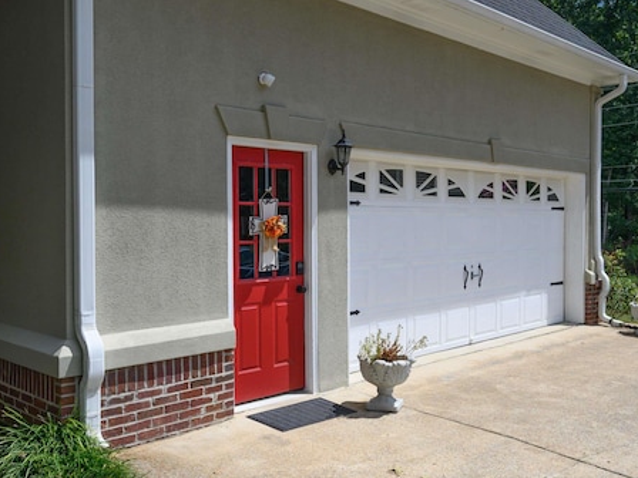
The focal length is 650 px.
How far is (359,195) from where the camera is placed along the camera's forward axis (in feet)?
22.6

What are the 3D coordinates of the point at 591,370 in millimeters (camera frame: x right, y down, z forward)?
(3049, 1474, 7059)

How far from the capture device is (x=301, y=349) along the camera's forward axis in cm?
612

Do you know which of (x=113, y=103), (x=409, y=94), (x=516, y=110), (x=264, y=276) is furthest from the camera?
(x=516, y=110)

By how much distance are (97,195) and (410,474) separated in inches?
114

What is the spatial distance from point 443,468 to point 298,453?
1.04m

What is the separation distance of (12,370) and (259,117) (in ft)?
9.08

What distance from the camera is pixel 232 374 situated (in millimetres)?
5410

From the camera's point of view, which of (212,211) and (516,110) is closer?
(212,211)

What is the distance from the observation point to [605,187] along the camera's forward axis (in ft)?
86.8

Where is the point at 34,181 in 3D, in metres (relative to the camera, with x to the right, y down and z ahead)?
(-2.11, -0.43, 5.05)

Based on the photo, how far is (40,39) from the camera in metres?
5.01

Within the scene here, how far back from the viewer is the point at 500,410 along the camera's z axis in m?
5.64

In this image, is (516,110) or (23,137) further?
(516,110)

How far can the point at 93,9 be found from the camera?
4732 mm

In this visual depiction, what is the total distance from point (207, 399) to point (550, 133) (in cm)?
648

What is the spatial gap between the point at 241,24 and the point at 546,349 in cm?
548

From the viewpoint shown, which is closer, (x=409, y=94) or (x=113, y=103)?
(x=113, y=103)

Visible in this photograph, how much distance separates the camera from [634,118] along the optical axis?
83.4 ft

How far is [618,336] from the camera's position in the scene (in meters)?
9.12

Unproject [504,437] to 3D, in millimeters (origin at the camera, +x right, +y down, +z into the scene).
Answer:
(1442, 1542, 4942)

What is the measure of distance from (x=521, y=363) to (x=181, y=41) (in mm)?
5052

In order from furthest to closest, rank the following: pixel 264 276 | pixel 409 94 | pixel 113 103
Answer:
pixel 409 94
pixel 264 276
pixel 113 103
